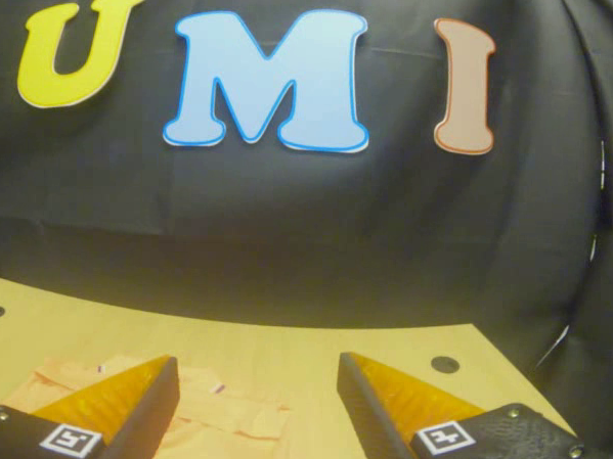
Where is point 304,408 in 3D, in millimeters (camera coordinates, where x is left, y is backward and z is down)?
(-7, -365, 262)

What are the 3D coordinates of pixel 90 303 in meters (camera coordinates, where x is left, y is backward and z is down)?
(0.408, -0.513, 0.167)

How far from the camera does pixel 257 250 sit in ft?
1.740

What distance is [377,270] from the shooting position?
1.850ft

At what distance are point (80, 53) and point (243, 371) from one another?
0.708 meters

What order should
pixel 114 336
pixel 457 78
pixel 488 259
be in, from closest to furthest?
pixel 114 336
pixel 457 78
pixel 488 259

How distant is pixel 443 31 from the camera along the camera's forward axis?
469 mm

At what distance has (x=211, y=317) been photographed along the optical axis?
54.9cm

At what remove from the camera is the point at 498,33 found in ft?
1.563

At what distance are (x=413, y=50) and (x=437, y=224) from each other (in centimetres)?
35.6

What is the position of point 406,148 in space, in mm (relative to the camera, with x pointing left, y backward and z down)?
(-173, -519, -151)

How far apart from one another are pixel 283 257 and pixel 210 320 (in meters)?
0.190

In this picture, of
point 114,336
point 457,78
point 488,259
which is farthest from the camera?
point 488,259

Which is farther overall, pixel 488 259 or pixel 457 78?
pixel 488 259

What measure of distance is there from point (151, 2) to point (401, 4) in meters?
0.479

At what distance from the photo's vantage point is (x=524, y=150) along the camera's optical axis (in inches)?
21.02

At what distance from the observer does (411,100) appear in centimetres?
50.0

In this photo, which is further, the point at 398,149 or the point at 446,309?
the point at 446,309

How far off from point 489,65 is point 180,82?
587mm

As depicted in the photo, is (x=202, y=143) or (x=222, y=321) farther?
(x=222, y=321)

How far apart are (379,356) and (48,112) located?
0.785 m

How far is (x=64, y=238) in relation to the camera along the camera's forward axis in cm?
48.8

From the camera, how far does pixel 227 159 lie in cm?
49.8
